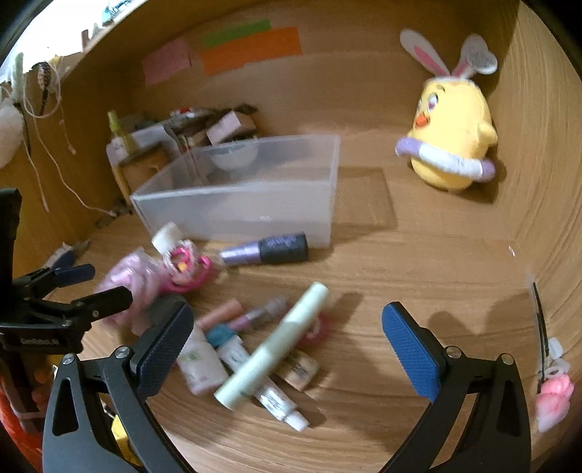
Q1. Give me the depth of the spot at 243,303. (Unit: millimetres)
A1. 192 mm

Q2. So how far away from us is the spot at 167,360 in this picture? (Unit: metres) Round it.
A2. 0.07 m

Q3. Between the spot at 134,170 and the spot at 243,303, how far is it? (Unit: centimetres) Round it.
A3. 29 cm

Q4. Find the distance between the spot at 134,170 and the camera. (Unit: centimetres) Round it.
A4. 30 cm

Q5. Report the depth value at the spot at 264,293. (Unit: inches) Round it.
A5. 8 in

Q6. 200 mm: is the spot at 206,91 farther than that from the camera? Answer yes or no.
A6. yes

